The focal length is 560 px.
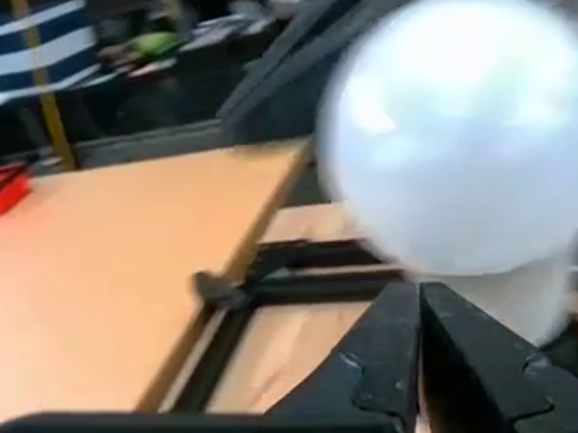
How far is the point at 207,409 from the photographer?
44.6 centimetres

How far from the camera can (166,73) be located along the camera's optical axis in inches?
71.08

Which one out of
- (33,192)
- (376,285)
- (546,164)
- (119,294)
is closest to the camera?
(546,164)

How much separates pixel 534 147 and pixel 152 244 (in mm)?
653

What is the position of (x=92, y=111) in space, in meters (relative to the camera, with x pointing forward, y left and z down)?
(3.570, 1.196, -0.648)

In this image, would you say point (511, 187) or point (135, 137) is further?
point (135, 137)

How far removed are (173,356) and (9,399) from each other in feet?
0.518

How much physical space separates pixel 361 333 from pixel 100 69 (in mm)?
2082

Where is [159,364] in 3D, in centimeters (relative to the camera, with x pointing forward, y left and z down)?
(51.9, 11.5, 13.4)

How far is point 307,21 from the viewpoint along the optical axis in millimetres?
159

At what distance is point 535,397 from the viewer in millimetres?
59

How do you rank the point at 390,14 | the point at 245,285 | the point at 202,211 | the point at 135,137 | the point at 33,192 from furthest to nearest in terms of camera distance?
1. the point at 135,137
2. the point at 33,192
3. the point at 202,211
4. the point at 245,285
5. the point at 390,14

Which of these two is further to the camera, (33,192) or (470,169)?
(33,192)

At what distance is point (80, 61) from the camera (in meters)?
1.998

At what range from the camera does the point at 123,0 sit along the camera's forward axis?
10.762 feet

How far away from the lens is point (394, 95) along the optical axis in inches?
4.92

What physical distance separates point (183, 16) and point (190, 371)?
1.774 meters

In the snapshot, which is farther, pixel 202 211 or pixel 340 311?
pixel 202 211

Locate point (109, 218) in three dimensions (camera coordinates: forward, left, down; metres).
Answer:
(0.842, 0.257, 0.002)

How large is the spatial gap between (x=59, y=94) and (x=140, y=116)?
157.3cm

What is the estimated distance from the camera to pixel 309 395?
63 millimetres

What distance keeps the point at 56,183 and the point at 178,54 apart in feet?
2.802

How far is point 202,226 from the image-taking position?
28.59 inches
